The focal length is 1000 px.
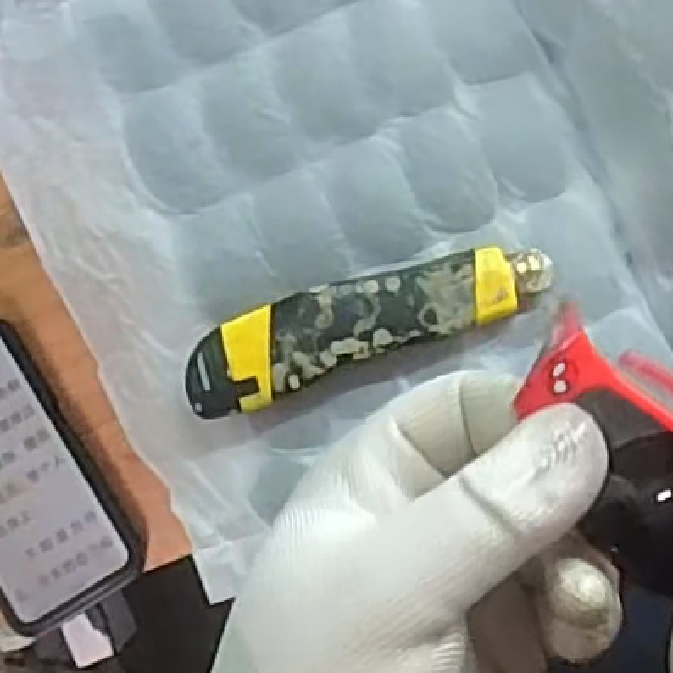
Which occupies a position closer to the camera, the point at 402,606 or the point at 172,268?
the point at 402,606

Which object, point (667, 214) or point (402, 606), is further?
point (667, 214)

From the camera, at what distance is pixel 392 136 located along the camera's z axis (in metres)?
0.443

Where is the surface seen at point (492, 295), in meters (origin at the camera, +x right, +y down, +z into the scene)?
(0.065, -0.017, 0.415)

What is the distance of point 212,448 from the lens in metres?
0.434

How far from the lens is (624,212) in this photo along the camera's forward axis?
44.5 cm

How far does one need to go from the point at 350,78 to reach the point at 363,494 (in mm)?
258

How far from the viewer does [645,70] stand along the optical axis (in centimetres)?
40.3

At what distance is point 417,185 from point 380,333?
0.234 ft

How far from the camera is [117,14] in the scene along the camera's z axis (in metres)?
0.449

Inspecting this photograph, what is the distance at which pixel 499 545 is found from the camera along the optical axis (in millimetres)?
208

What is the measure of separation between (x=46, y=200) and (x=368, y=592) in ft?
0.936

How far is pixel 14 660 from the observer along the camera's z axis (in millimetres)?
635

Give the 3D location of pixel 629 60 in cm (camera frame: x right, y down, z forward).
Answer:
(12.0, -11.2, 40.6)

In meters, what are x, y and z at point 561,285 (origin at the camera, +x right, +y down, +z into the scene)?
(0.098, -0.022, 0.431)

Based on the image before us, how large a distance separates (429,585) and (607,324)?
0.252 meters

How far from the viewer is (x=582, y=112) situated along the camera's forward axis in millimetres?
443

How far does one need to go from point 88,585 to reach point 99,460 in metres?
0.067

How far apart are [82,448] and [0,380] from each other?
0.058 meters

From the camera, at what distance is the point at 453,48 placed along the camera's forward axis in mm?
447

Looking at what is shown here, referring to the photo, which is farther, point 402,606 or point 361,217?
point 361,217
